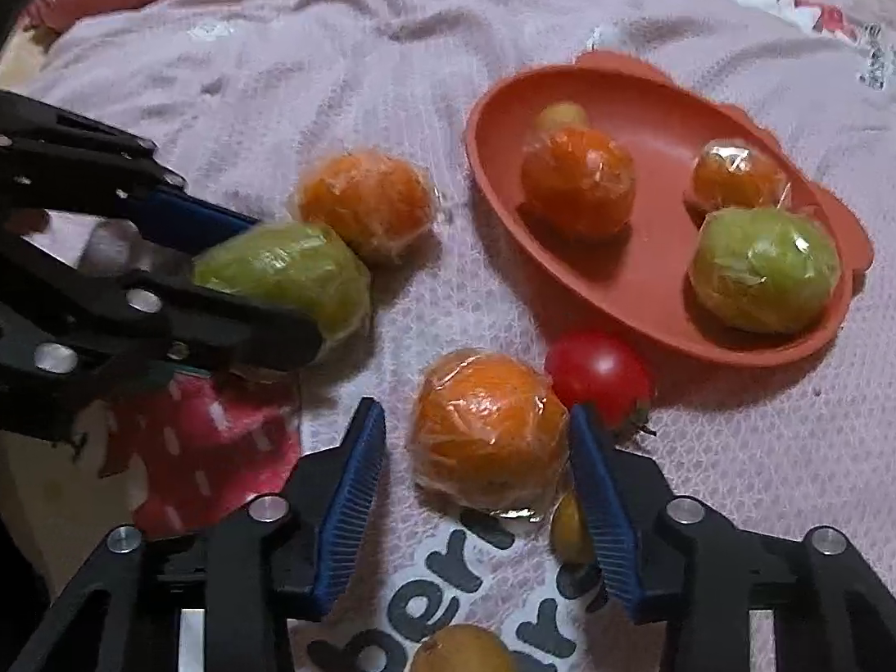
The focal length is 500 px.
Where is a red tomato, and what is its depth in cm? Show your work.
Position in the image: (601, 376)
Endpoints: (550, 346), (650, 409)
Apparent size = √((650 - 550)² + (409 - 346)²) = 118 px
Actual size ≈ 3.3 cm
Depth = focal length × actual size / apparent size = 500 × 3.3 / 118 = 14.0 cm
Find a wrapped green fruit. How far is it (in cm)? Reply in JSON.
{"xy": [292, 274], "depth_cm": 12.6}
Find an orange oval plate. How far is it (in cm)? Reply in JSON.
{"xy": [654, 274], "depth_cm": 16.9}
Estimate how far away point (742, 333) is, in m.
0.149
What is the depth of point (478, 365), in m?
0.115
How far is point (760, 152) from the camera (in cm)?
17.0
